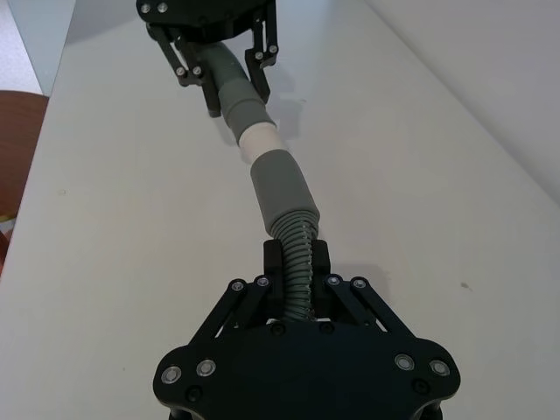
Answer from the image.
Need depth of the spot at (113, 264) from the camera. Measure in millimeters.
254

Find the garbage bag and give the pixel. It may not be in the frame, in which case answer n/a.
n/a

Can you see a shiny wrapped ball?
No.

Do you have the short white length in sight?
Yes.

